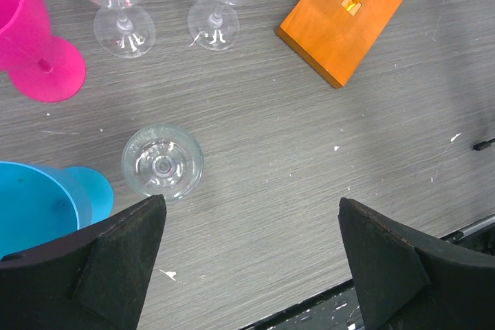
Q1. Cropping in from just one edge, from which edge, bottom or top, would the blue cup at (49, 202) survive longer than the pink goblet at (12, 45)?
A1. top

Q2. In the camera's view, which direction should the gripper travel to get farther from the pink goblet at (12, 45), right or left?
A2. right

